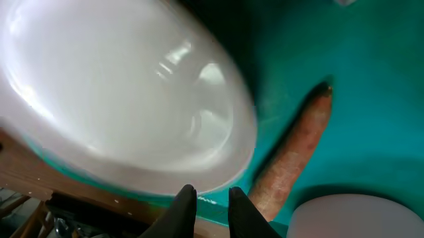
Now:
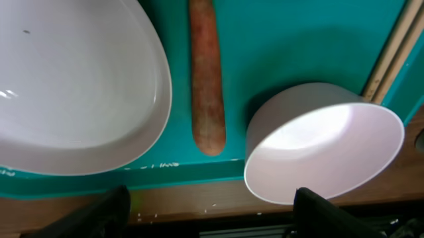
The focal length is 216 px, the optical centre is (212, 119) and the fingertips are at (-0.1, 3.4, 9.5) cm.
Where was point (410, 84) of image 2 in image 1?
out of view
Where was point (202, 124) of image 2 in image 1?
[264, 199]
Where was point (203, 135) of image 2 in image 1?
[259, 207]
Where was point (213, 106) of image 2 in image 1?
[282, 191]
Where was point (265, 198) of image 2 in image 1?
out of view
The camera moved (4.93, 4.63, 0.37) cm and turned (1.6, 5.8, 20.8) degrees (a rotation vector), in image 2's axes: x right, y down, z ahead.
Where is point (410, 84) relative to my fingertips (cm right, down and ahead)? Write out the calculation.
In image 1: out of view, so can't triangulate
Depth by eye ≈ 17.7 cm
Right of the camera ≈ 16.4 cm
Down from the camera ≈ -2.9 cm
Offset = (right, down, depth) - fingertips = (16.4, -2.9, 17.7) - (-0.1, 3.4, 9.5) = (16.5, -6.3, 8.2) cm
Between the fingers? no
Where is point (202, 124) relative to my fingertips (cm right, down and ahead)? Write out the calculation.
In image 1: (264, 199)
Lens distortion: small
Without the rotation = (264, 199) rotated by (-1.6, -5.8, -20.8) degrees = (268, 184)
Parallax in x = 268 - 202 = 66 px
Pixels from centre = 268 - 212 = 56 px
Depth = (focal length · move right - pixels from centre · move ahead) / parallax = (216 · 4.93 - 56 · 0.37) / 66 = (1064.88 - 20.72) / 66 = 1044.16 / 66 = 15.8 cm
Right of the camera = (x - centre x) · depth / focal length = (202 - 212) · 15.8 / 216 = -0.7 cm
Down from the camera = (y - centre y) · depth / focal length = (124 - 119) · 15.8 / 216 = 0.4 cm
Offset = (right, down, depth) - fingertips = (-0.7, 0.4, 15.8) - (-0.1, 3.4, 9.5) = (-0.6, -3.0, 6.3) cm
Between the fingers? no
